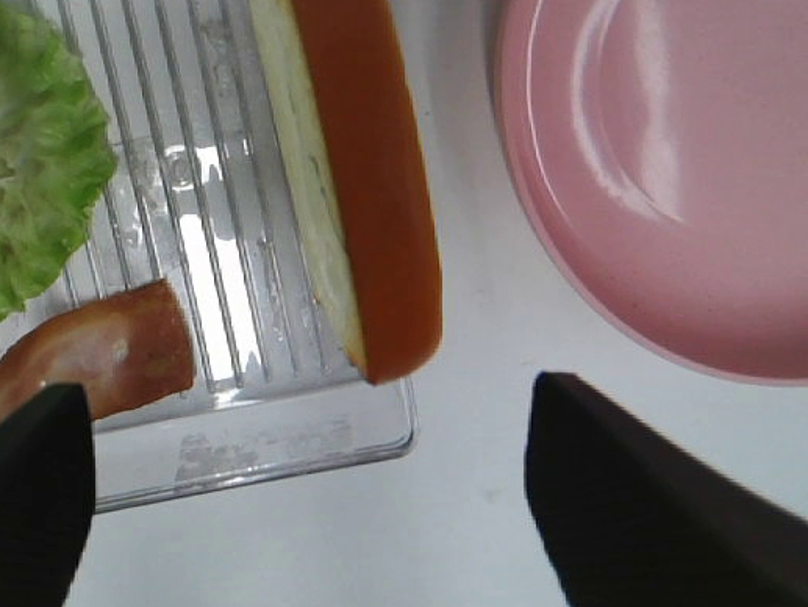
1. To center the gripper on the plate near x=654, y=64, go left or right?
(A) right
(B) left
(A) right
2. Please estimate how far the plate near x=654, y=64 lies ahead of the gripper tips along its pointing axis.
(A) 2.7 in
(B) 4.3 in
(C) 6.9 in
(D) 1.6 in
(C) 6.9 in
3. how much up/down does the arm need to go, in the end effector's frame, to face the plate near x=654, y=64 straight on
(A) 1.2 in up
(B) 1.2 in down
(A) 1.2 in up
